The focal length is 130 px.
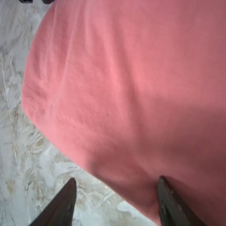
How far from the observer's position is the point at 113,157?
4.08 inches

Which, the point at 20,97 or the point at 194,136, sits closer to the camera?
the point at 194,136

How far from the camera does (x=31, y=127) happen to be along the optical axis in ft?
0.754

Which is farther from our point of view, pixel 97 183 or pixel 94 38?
pixel 97 183

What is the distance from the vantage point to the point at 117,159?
4.03 inches

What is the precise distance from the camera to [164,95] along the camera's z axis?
0.275 ft

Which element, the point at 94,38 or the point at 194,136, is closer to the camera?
the point at 194,136

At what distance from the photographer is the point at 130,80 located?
3.62 inches

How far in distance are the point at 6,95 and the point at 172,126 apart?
1.239ft

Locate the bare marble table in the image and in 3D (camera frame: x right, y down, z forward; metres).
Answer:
(27, 176), at (-0.152, 0.106, 0.232)

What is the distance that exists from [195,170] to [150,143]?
3.1cm

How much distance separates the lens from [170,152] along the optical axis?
0.281 ft

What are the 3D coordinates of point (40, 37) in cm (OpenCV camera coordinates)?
(-8.3, -8.1, 14.8)

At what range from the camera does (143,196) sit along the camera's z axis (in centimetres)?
9.5

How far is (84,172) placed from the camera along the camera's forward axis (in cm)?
14.7

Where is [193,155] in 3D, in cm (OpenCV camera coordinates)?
(5.1, 2.5, 7.9)

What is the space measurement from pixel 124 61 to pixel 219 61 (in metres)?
0.057

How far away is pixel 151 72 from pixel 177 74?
16 mm
